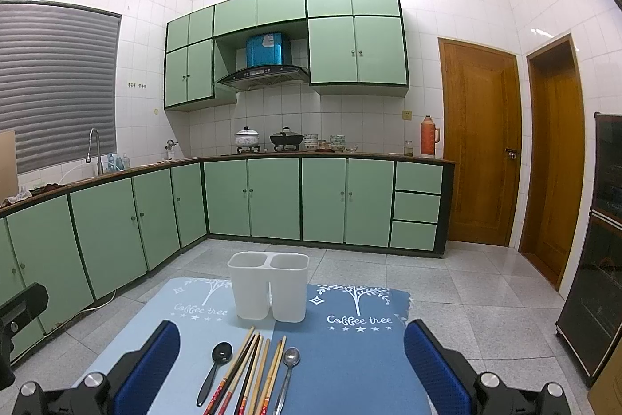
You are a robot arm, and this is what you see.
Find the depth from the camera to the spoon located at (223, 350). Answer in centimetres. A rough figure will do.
44 cm from the camera.
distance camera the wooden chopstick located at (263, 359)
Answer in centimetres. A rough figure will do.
Estimated at 43 cm.
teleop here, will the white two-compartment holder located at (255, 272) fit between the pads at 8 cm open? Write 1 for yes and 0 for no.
0
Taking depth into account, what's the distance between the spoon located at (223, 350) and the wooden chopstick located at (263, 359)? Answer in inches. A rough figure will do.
Somewhere around 3 in.
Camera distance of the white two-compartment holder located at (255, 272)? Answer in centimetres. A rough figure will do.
Roughly 50 cm.
